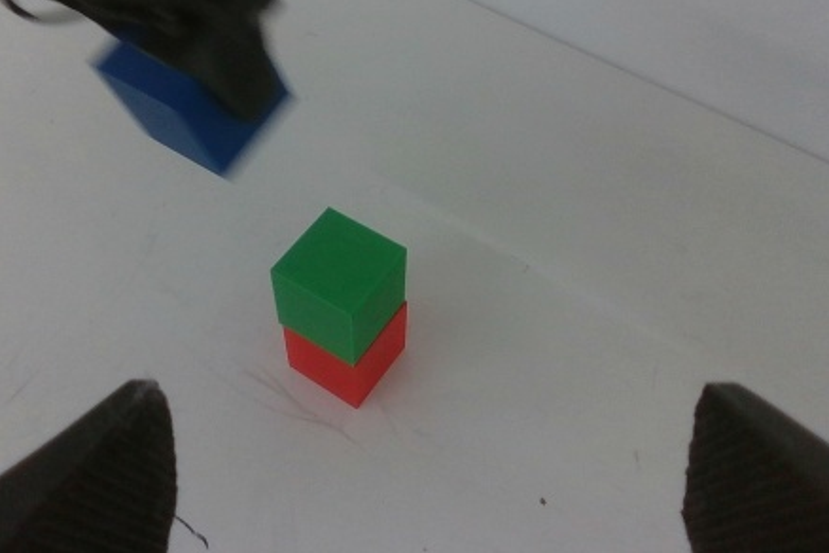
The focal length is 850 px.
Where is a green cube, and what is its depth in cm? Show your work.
Pixel: (341, 269)
Endpoints: (307, 337), (370, 229)
Span in pixels = √((370 - 307)² + (337 - 229)²) = 125 px
Actual span ≈ 6.7 cm
Depth = focal length · actual span / span in pixels = 850 · 6.7 / 125 = 45.6 cm
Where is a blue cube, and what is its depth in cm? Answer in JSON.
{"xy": [186, 120], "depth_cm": 32.2}
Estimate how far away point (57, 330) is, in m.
0.512
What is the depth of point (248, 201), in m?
0.579
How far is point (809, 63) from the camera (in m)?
0.582
